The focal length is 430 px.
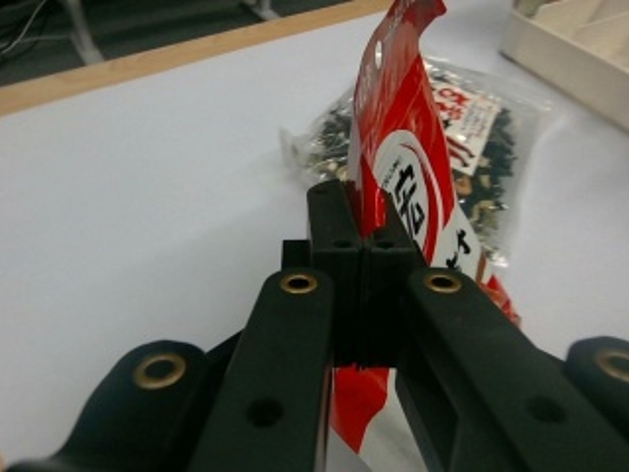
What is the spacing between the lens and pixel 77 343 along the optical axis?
241 mm

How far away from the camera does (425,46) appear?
49.7 cm

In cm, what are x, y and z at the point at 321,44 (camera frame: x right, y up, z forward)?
(0.8, 21.5, 47.7)

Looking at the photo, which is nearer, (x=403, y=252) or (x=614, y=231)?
(x=403, y=252)

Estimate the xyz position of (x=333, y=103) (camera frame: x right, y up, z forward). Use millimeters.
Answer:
(18, 127, 409)

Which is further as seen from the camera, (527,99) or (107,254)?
(527,99)

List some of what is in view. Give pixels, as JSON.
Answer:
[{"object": "packet", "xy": [409, 177]}]

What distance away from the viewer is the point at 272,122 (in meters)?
0.381

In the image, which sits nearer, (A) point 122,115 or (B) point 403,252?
(B) point 403,252

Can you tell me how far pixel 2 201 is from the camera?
30.0 centimetres

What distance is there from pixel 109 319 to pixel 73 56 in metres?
1.708

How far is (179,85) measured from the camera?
1.329 ft

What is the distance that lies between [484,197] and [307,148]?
14.1 centimetres

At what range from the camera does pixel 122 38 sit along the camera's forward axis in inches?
66.29

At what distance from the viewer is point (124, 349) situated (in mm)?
241

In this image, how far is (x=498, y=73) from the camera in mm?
475

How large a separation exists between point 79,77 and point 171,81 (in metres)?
0.103

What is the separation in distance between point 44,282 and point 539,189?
377mm
